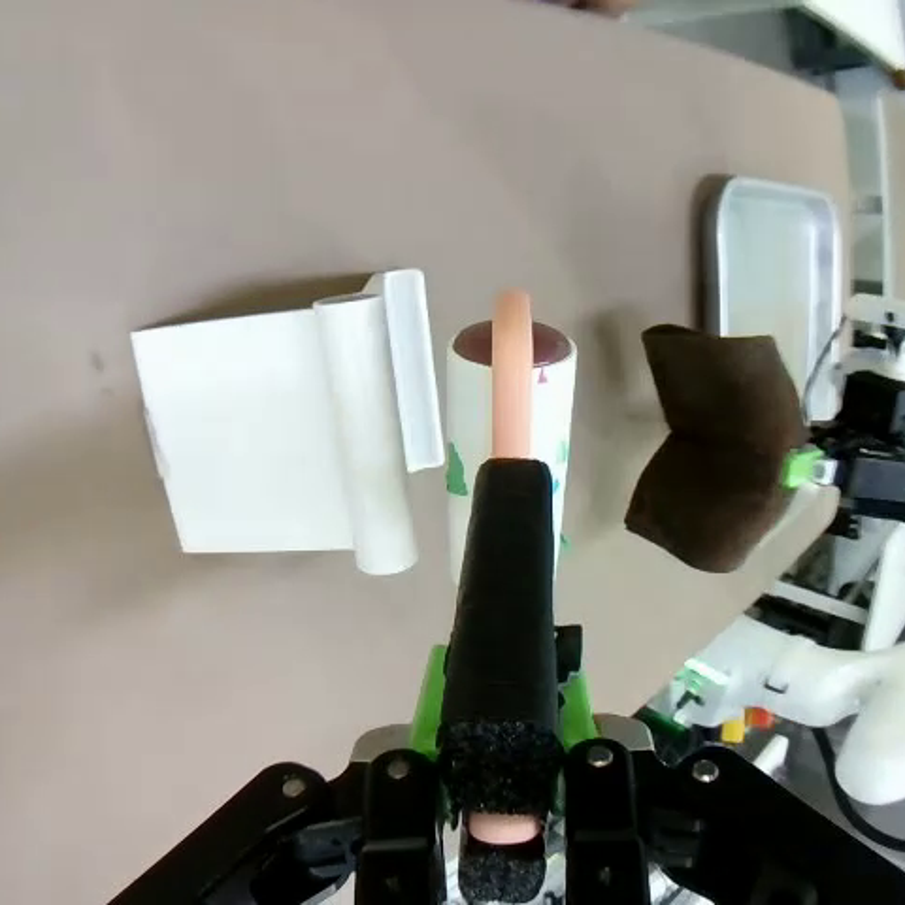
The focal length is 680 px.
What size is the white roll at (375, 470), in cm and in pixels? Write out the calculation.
True size ≈ 10.7 cm
Edges: (347, 296), (392, 572)
Size in the image = √((392 - 347)² + (572 - 296)²) = 280 px
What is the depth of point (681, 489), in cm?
43.0
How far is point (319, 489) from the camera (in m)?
0.27
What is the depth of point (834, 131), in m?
0.69
